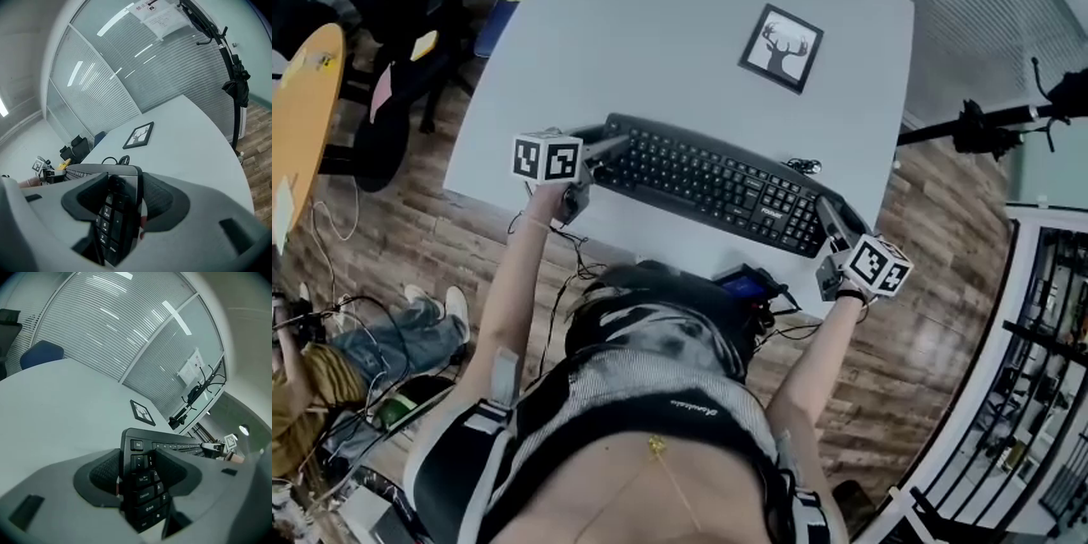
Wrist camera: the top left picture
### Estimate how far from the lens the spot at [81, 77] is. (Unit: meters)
It's 0.74 meters away.

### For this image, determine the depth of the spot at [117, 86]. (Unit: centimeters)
Depth: 73 centimeters.

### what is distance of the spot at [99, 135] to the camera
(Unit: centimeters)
Approximately 115 centimeters.

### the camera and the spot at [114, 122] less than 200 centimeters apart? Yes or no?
Yes

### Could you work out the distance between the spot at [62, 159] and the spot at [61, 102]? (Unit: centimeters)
Close to 248 centimeters.

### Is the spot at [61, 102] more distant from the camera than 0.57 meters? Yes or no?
Yes

